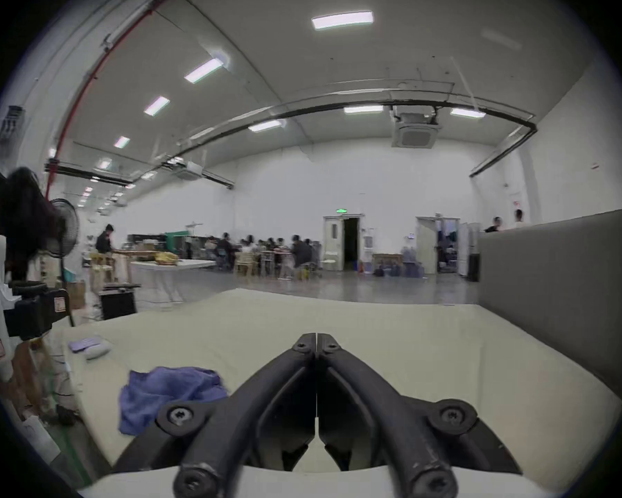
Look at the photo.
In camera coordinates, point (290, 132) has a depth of 5.87m.
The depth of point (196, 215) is 9.59m.
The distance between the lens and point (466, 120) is 4.34m.
